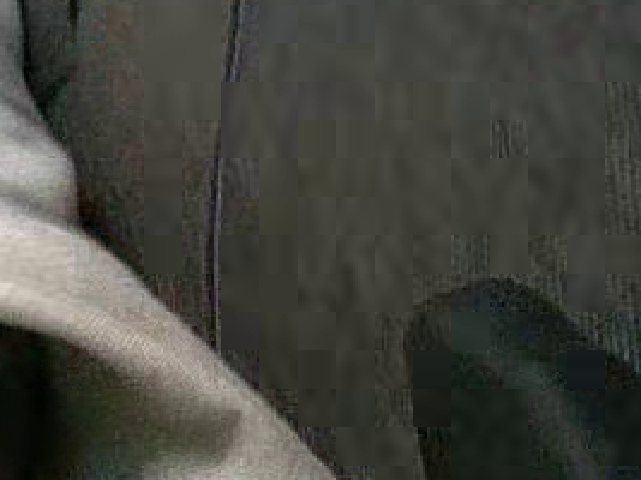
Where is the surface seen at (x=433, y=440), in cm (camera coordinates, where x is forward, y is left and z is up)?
(9.6, -1.0, -1.9)

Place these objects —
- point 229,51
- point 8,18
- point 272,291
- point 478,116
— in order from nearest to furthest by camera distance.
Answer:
point 478,116, point 272,291, point 229,51, point 8,18

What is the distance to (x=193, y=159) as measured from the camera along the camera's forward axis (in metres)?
0.220

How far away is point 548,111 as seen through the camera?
0.128m

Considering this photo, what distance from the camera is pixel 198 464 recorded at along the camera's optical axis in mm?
95

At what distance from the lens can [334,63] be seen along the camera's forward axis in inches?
6.84

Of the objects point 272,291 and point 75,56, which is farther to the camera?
point 75,56

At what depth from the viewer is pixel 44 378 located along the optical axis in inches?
3.58

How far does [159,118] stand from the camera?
242mm

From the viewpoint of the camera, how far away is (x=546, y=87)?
0.422ft

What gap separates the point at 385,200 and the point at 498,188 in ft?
0.082

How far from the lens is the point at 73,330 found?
0.086 meters

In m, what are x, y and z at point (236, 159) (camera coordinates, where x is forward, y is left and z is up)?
(0.201, 0.017, 0.016)

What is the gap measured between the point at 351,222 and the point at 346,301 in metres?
0.013

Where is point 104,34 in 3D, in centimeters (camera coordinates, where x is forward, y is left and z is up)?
(29.8, 6.6, 6.3)

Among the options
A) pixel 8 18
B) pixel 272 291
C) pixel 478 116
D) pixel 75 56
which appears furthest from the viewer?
pixel 8 18

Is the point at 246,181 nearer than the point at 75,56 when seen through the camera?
Yes

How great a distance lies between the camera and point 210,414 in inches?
3.75

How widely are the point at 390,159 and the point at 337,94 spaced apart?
2.2 centimetres

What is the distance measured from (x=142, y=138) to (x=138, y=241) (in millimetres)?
29

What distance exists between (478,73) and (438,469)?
2.51 inches

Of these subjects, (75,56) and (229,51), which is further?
(75,56)
